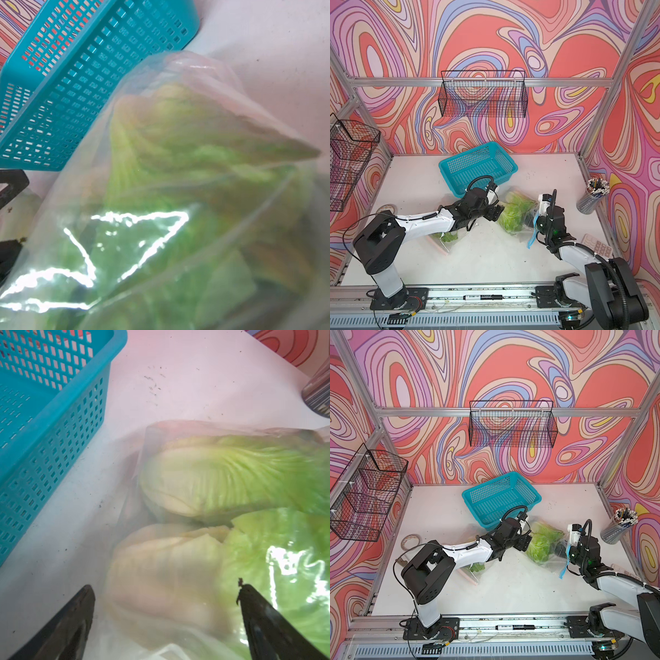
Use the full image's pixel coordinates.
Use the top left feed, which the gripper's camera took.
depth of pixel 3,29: 61.8 centimeters.
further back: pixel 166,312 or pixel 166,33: Pixel 166,33.
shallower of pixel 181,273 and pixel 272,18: Pixel 181,273.
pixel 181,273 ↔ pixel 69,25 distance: 45.2 centimeters.
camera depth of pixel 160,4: 22.6 centimeters.
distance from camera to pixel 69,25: 41.3 centimeters.
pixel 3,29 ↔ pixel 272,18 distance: 70.0 centimeters.
